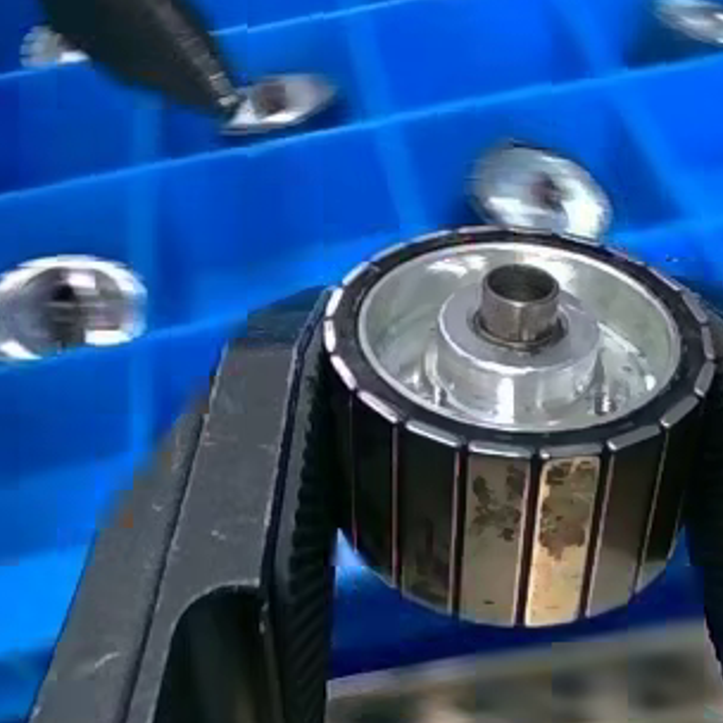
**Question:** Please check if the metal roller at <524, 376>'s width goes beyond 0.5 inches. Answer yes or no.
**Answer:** yes

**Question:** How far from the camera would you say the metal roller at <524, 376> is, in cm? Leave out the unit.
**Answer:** 7.6

